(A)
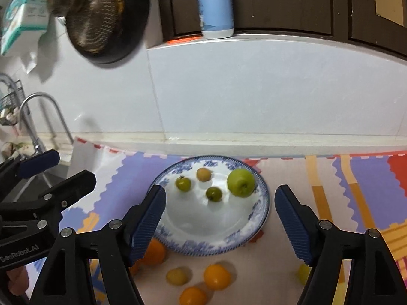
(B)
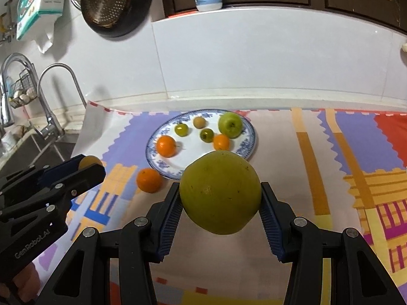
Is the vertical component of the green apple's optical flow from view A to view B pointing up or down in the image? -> Up.
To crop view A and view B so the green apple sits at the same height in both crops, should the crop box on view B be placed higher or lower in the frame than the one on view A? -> Higher.
